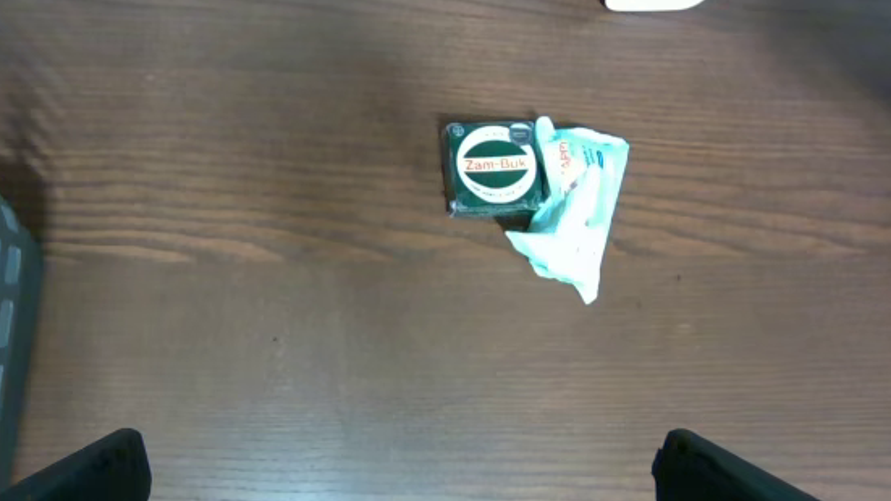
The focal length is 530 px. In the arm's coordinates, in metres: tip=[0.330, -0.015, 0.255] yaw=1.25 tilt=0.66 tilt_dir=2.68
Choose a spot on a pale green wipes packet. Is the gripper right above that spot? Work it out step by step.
Pale green wipes packet: pixel (563, 243)
Spot straight below the gripper: (351, 400)
Offset right in the picture ≈ 0.135 m
Offset up in the picture ≈ 0.104 m
Picture right, in the arm's axes = (cos(yaw), sin(yaw)) = (cos(1.25), sin(1.25)) = (0.315, 0.949)
Picture up, in the arm's axes = (-sin(yaw), cos(yaw)) = (-0.949, 0.315)
Move = offset right * picture right + offset up * picture up = 0.135 * (0.315, 0.949) + 0.104 * (-0.949, 0.315) = (-0.056, 0.161) m
Goal = tip + move = (0.330, -0.015) + (-0.056, 0.161) = (0.274, 0.146) m
Length of the move = sqrt((-0.056)^2 + 0.161^2) = 0.170 m
Lined up (within 0.02 m)? 0.170 >= 0.02, so no
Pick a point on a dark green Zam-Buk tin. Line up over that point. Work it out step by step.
Dark green Zam-Buk tin: pixel (495, 176)
Spot straight below the gripper: (351, 400)
Offset right in the picture ≈ 0.093 m
Offset up in the picture ≈ 0.152 m
Picture right, in the arm's axes = (cos(yaw), sin(yaw)) = (cos(1.25), sin(1.25)) = (0.315, 0.949)
Picture up, in the arm's axes = (-sin(yaw), cos(yaw)) = (-0.949, 0.315)
Move = offset right * picture right + offset up * picture up = 0.093 * (0.315, 0.949) + 0.152 * (-0.949, 0.315) = (-0.115, 0.136) m
Goal = tip + move = (0.330, -0.015) + (-0.115, 0.136) = (0.215, 0.121) m
Length of the move = sqrt((-0.115)^2 + 0.136^2) = 0.178 m
Lined up to begin with (within 0.02 m)? 0.178 >= 0.02, so no
